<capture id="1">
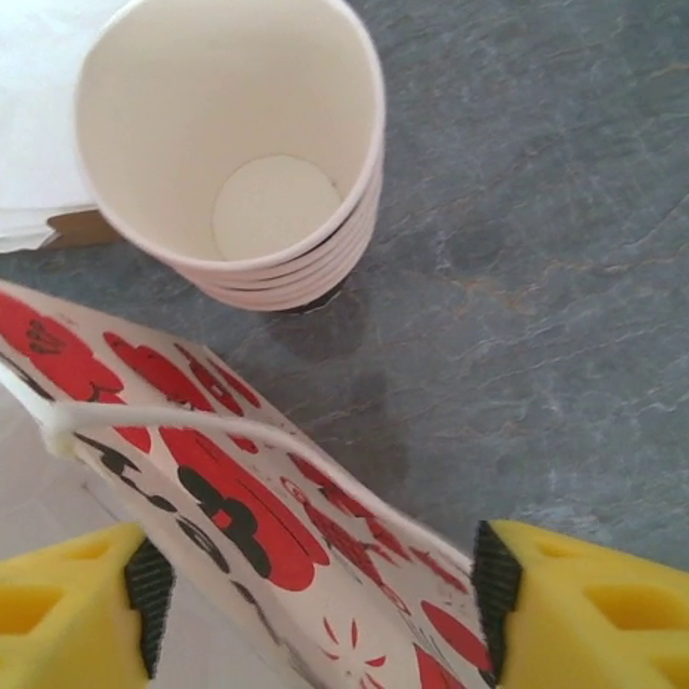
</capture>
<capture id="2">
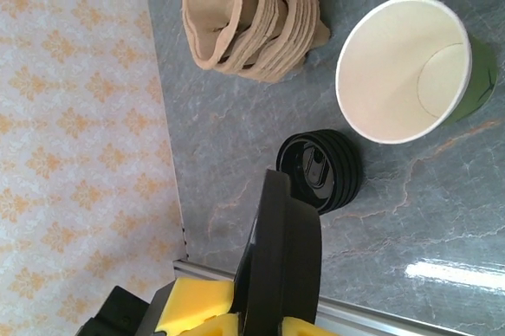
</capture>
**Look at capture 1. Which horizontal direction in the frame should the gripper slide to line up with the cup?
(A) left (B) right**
(A)

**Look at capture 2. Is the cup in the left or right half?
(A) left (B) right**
(B)

